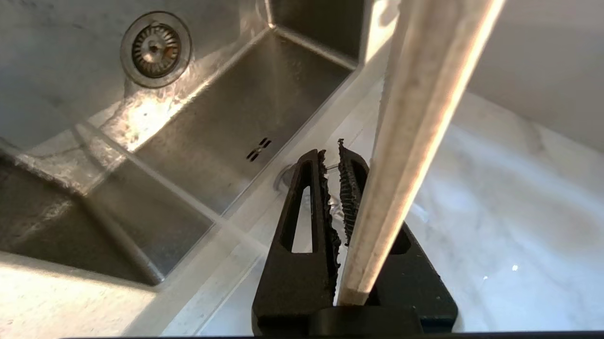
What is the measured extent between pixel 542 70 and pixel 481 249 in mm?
351

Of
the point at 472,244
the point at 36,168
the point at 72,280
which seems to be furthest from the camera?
the point at 472,244

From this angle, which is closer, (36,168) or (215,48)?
(36,168)

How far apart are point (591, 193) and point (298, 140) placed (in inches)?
21.31

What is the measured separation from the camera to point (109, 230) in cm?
44.9

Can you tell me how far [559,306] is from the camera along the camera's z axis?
0.468 meters

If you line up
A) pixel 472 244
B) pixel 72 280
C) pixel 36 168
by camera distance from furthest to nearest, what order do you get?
1. pixel 472 244
2. pixel 36 168
3. pixel 72 280

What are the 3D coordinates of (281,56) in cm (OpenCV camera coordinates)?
(-4.1, -22.1, 59.3)

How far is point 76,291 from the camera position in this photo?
279 millimetres

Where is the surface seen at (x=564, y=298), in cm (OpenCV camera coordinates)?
(41.3, 20.4, 47.1)

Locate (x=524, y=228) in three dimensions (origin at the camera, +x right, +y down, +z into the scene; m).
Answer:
(0.389, 0.103, 0.526)

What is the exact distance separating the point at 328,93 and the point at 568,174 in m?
0.477

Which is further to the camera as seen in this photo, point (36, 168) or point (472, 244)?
point (472, 244)

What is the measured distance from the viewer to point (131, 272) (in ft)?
1.283

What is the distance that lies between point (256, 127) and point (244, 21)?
20.8 cm

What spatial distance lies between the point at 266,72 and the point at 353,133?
0.212 meters

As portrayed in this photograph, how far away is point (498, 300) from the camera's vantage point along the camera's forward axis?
47.7cm

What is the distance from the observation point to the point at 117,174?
494 millimetres

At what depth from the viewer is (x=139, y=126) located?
0.494 m

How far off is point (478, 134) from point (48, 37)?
71.3cm

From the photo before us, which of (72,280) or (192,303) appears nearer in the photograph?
(72,280)

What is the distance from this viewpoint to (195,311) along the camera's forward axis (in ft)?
1.597

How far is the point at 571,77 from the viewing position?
52.9cm
